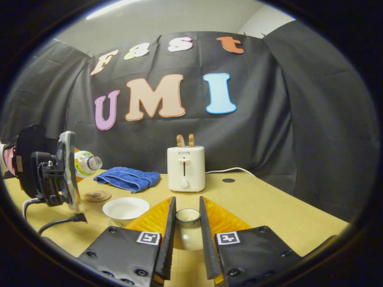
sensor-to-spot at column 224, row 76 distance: 72.3 cm
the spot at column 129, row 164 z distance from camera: 80.8 cm
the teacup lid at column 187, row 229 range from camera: 10.1 cm
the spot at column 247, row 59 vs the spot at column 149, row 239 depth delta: 64.1 cm
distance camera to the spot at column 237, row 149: 71.3 cm
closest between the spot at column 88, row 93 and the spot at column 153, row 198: The spot at column 153, row 198
